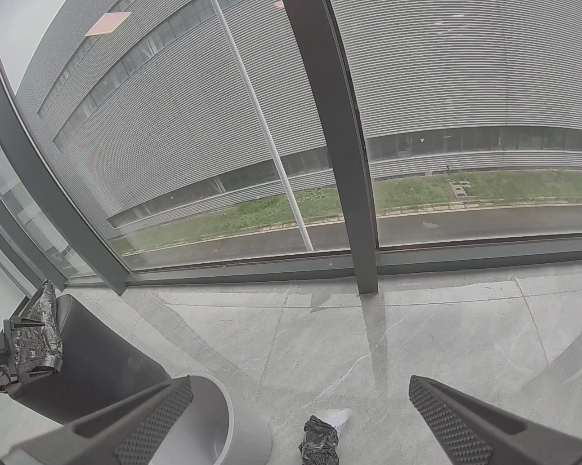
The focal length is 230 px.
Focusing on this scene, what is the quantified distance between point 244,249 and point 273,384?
515mm

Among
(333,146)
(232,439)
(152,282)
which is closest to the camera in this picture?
(232,439)

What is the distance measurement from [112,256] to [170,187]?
2.777ft

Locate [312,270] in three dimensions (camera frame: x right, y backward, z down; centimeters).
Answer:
(7.7, -80.0, 13.1)

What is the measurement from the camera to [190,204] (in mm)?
803

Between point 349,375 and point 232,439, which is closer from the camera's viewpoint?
point 232,439

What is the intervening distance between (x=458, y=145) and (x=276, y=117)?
1.454 ft

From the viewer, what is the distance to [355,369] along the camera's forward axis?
1.705 ft

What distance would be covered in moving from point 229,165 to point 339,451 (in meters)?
0.794

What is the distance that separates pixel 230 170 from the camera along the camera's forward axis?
677mm

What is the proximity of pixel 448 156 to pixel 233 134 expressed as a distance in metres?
0.547

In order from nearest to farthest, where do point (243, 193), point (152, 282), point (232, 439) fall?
point (232, 439), point (243, 193), point (152, 282)

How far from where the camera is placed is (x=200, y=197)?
30.38 inches

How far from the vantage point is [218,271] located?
38.94 inches

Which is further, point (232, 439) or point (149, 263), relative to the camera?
point (149, 263)

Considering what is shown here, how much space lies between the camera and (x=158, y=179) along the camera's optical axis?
749 mm

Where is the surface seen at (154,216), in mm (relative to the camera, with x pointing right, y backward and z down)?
(-562, -886, -77)

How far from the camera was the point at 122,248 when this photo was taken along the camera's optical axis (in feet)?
3.663

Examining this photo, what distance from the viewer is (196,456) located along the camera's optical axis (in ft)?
1.206

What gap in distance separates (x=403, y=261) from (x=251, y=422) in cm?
61.0

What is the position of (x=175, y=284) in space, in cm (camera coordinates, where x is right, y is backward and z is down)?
(-58.9, -109.1, 25.1)

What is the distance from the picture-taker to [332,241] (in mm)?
781

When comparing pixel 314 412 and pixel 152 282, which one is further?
pixel 152 282
